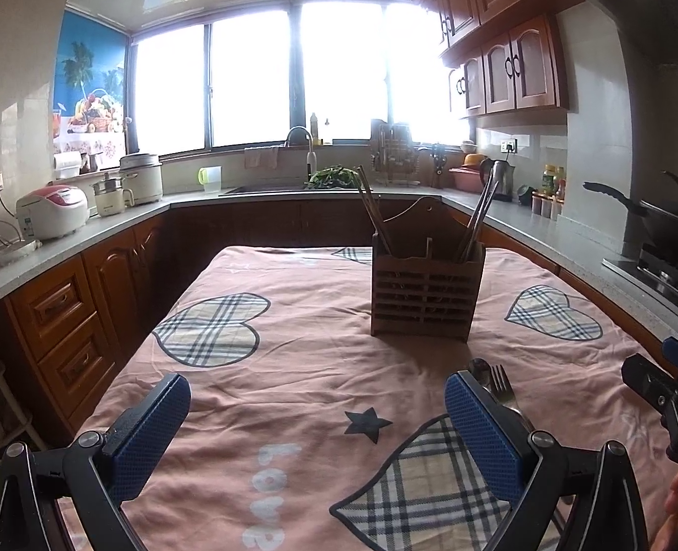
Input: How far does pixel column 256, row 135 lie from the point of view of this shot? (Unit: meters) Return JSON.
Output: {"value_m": 2.07}
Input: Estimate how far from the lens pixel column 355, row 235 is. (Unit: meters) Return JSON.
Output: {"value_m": 1.58}
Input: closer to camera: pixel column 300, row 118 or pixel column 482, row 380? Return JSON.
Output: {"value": "pixel column 482, row 380"}
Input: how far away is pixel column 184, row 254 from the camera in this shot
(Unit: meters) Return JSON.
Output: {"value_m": 1.57}
